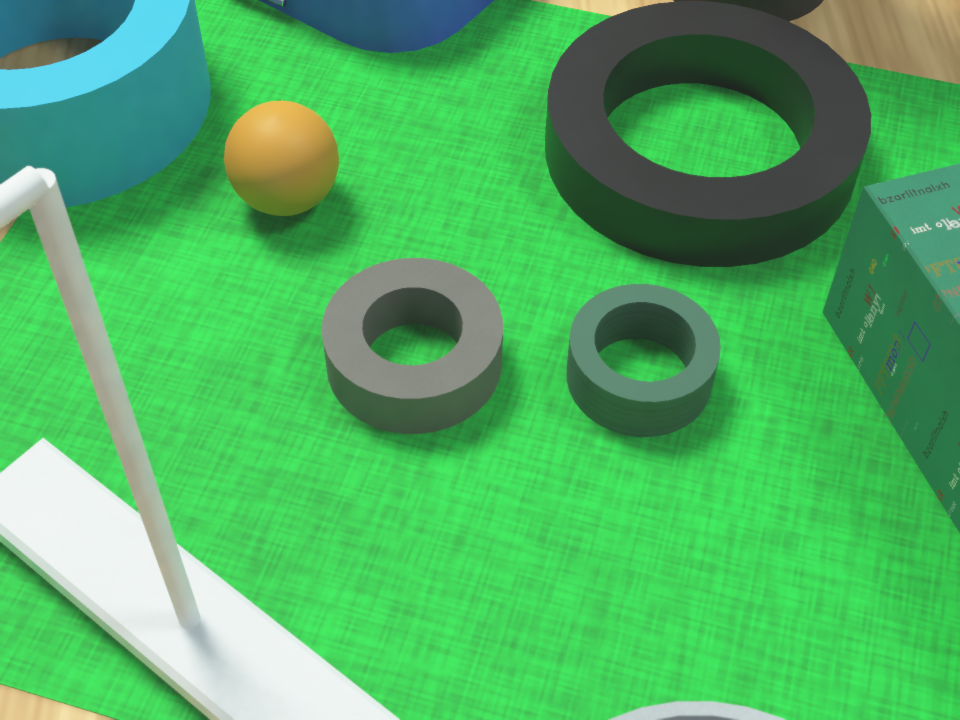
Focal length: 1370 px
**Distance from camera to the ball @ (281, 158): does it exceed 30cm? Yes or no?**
Yes

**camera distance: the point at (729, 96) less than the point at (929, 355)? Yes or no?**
No

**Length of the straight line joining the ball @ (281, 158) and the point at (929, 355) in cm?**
21.7

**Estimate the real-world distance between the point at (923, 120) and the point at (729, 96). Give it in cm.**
7.4

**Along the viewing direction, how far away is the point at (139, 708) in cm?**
37.5

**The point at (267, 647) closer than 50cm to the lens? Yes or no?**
Yes

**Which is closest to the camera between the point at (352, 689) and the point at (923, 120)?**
point at (352, 689)

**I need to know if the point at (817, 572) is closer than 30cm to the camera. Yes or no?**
No

